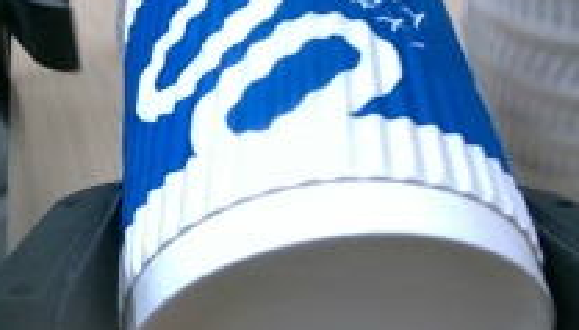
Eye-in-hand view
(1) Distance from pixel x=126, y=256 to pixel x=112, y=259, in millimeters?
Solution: Around 11 millimeters.
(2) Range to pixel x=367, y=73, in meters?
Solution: Depth: 0.067 meters.
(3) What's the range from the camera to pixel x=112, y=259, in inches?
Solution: The depth is 3.0 inches.
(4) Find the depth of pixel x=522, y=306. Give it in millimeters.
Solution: I'd say 68 millimeters.
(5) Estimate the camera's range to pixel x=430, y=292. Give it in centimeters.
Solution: 6.3 centimeters from the camera.
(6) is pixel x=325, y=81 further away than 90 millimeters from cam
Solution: No.
